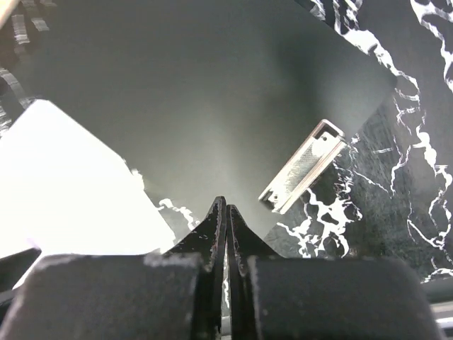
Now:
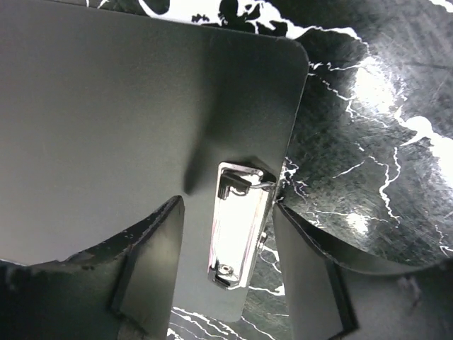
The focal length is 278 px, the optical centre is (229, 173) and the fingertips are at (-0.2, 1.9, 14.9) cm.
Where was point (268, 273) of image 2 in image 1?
[295, 213]
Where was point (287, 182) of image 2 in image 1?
[349, 146]
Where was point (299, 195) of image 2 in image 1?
[350, 157]
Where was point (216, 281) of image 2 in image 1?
[266, 203]
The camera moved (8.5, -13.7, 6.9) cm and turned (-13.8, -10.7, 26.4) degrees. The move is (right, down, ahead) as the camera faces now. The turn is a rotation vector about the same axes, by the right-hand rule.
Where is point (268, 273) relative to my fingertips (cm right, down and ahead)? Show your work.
In image 1: (295, 213)
Lens distortion: small
Without the rotation = (295, 213) rotated by (13.8, 10.7, -26.4) degrees = (348, 100)
Shift in y = 100 - 273 = -173 px
Pixels from centre = 100 - 173 = -73 px
Depth = (focal length · move down - pixels from centre · move ahead) / shift = (278 · (-13.7) - (-73) · 6.9) / (-173) = (-3808.6 - (-503.7)) / (-173) = -3304.9 / (-173) = 19.1 cm
Right of the camera = (x - centre x) · depth / focal length = (268 - 229) · 19.1 / 278 = 2.7 cm
Down from the camera = (y - centre y) · depth / focal length = (273 - 173) · 19.1 / 278 = 6.9 cm
From the fingertips = (right, down, depth) - fingertips = (2.7, 6.9, 19.1) - (-0.2, 1.9, 14.9) = (2.9, 5.0, 4.2) cm
Would closing now pinch that exact spot? no
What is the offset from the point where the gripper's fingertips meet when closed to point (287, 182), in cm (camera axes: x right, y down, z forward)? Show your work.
In image 1: (349, 146)
Lens distortion: small
Without the rotation = (349, 146) rotated by (13.8, 10.7, -26.4) degrees = (381, -5)
Shift in y = -5 - 182 = -187 px
Pixels from centre = -5 - 173 = -178 px
Depth = (focal length · move down - pixels from centre · move ahead) / shift = (278 · (-13.7) - (-178) · 6.9) / (-187) = (-3808.6 - (-1228.2)) / (-187) = -2580.4 / (-187) = 13.8 cm
Right of the camera = (x - centre x) · depth / focal length = (287 - 229) · 13.8 / 278 = 2.9 cm
Down from the camera = (y - centre y) · depth / focal length = (182 - 173) · 13.8 / 278 = 0.4 cm
From the fingertips = (right, down, depth) - fingertips = (2.9, 0.4, 13.8) - (-0.2, 1.9, 14.9) = (3.1, -1.5, -1.1) cm
Would closing now pinch that exact spot? maybe
